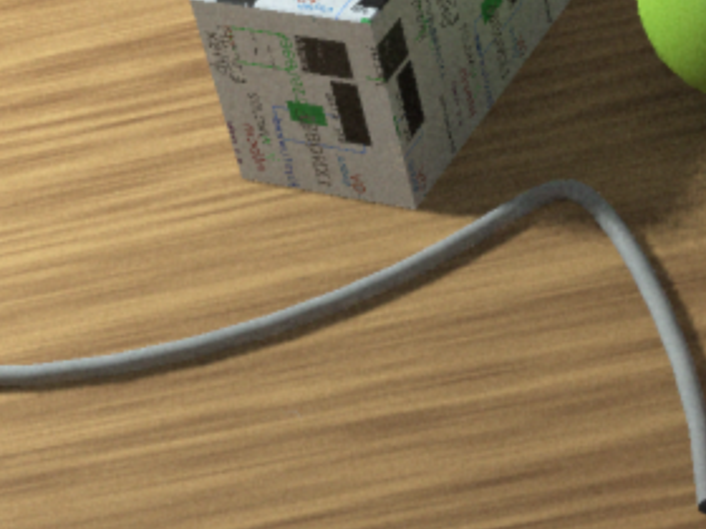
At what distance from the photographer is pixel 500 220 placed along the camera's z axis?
0.799 metres

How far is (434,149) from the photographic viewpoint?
2.700 feet

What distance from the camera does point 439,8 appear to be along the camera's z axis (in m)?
0.810

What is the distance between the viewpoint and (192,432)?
2.496 ft

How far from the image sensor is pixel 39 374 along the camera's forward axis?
2.582ft
